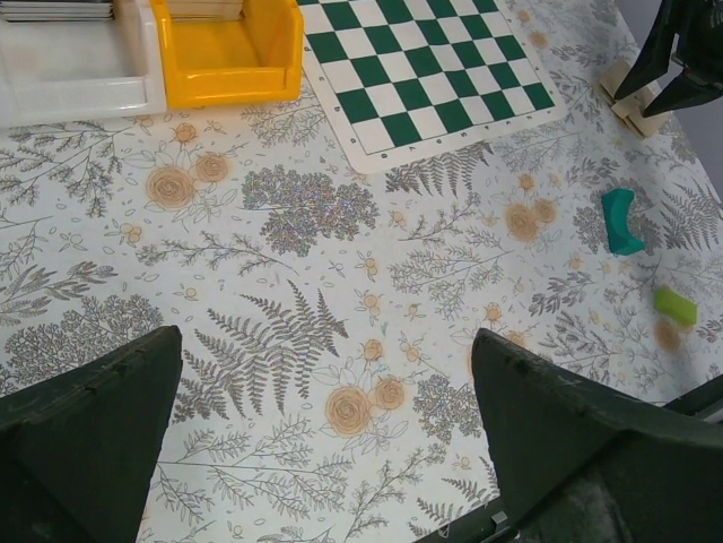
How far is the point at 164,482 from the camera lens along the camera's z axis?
32.8 cm

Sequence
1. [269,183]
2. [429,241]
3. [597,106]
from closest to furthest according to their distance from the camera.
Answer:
[269,183]
[429,241]
[597,106]

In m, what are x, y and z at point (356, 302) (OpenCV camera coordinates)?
(-0.005, 0.028, 0.433)

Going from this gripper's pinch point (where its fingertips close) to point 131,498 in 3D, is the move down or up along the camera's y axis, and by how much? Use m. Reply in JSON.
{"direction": "down", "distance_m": 0.032}

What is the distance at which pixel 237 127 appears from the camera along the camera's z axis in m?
0.44

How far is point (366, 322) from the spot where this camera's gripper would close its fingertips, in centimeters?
28.4

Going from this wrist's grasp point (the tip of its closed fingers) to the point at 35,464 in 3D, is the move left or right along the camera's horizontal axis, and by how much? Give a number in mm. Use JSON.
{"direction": "left", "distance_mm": 39}

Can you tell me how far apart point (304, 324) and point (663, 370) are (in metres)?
0.42

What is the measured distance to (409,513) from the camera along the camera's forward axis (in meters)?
0.39

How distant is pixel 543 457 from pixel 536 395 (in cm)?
1.2

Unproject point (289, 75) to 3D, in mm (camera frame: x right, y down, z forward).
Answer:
(-64, -173, 427)

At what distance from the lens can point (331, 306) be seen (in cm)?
42.2

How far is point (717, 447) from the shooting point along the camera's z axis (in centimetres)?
5.9

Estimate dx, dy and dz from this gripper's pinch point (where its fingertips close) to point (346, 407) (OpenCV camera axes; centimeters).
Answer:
(-0.1, 9.2, 25.0)

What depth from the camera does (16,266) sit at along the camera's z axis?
1.090 feet

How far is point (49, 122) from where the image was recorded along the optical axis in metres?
0.36

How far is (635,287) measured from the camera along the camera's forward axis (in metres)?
0.58

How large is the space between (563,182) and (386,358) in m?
0.33

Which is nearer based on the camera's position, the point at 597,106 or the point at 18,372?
the point at 18,372

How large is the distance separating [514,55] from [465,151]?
185 millimetres

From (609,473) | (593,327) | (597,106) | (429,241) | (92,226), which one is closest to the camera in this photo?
(609,473)

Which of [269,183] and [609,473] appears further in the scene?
[269,183]

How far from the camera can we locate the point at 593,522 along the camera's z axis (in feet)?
0.27

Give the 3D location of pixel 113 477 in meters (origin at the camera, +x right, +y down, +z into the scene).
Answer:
(-0.053, 0.044, 0.100)

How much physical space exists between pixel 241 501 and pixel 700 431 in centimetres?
33.5

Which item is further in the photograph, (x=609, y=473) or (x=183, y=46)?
(x=183, y=46)

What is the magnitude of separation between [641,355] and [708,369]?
0.350 ft
